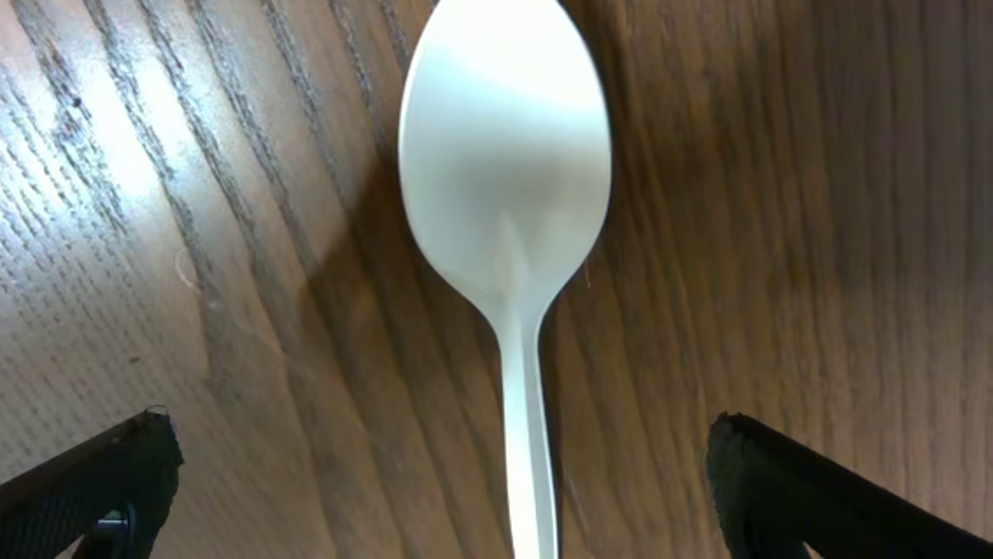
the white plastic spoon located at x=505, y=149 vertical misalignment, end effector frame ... Up by 4.2 centimetres.
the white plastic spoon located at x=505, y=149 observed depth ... 10.3 centimetres.
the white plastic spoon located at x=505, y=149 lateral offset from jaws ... Right by 1.3 centimetres.
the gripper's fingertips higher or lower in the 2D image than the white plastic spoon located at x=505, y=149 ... Lower.
